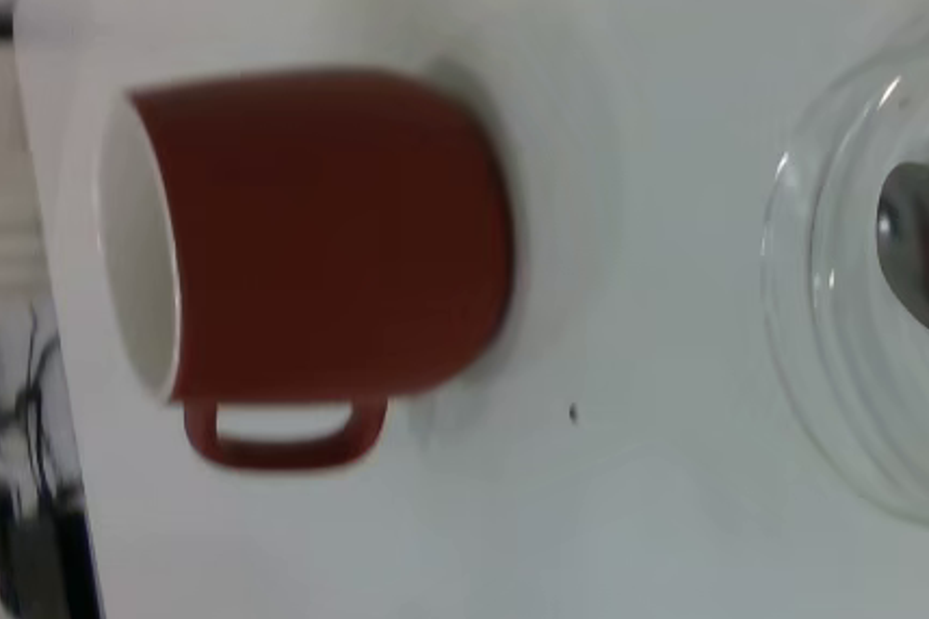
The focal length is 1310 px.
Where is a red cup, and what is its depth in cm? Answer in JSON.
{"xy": [306, 226], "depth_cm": 31.5}
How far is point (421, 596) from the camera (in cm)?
44.1
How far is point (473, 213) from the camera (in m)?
0.34
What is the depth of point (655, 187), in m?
0.30
